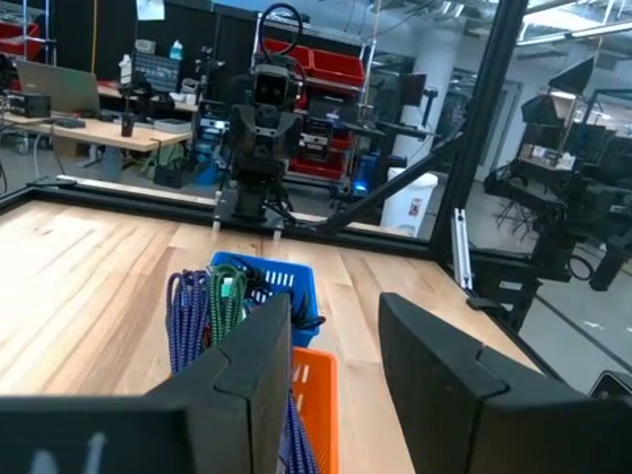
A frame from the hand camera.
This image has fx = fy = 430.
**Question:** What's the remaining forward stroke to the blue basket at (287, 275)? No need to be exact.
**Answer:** 0.37 m

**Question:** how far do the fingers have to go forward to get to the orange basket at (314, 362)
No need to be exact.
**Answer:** 0.19 m

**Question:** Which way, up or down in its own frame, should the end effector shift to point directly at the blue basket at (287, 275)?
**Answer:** Down

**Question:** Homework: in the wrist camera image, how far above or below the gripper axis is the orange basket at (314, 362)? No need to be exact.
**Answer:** 0.15 m down

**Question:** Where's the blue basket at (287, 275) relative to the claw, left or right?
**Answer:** Left

